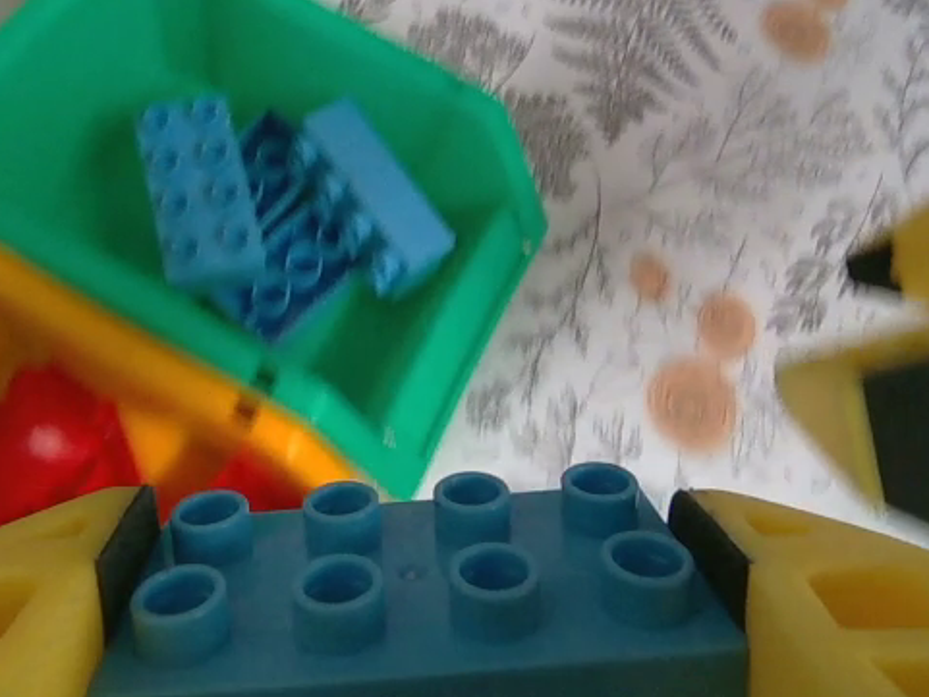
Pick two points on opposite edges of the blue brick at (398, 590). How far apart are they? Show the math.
Actual size ≈ 5.8 cm
Edge pixels: (136, 590), (709, 590)
Size in pixels = 709 − 136 = 573 px
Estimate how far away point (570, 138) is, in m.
0.342
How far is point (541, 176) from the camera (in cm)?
33.2
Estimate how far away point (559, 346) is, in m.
0.304
